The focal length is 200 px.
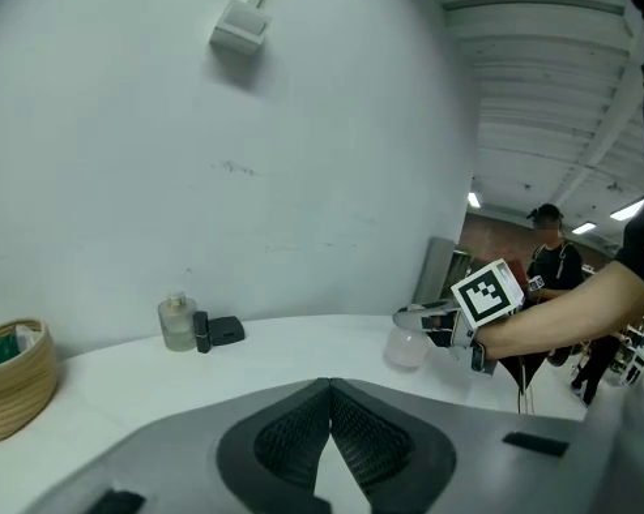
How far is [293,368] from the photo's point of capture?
29.9 centimetres

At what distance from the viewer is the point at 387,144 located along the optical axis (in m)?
0.59

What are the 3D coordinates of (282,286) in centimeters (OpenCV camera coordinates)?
(-9.5, 7.0, 46.9)

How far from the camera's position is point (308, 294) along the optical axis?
1.749 feet

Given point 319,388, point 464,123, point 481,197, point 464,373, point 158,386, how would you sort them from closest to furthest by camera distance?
point 319,388, point 158,386, point 464,373, point 464,123, point 481,197

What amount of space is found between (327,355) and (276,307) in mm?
185

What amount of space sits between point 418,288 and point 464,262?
616mm

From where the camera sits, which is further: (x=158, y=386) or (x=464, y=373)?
(x=464, y=373)

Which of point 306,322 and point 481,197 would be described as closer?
point 306,322

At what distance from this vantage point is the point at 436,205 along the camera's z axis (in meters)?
1.01

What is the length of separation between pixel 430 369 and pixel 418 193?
74.3 cm

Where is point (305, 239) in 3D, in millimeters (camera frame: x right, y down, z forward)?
(-41, -44, 482)

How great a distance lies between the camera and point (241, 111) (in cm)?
31.0

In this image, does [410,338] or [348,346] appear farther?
[348,346]

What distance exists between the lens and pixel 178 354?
26.7cm

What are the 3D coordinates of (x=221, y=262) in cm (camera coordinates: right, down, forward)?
(-19.3, 0.8, 35.8)

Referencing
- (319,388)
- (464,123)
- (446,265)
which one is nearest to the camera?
(319,388)

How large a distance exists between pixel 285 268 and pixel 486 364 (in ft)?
1.44

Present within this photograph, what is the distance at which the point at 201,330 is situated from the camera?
281mm

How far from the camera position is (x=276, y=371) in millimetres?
285

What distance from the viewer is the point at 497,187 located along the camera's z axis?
10.448ft

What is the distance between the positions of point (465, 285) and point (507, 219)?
6.03 meters

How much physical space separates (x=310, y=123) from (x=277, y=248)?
0.29 meters
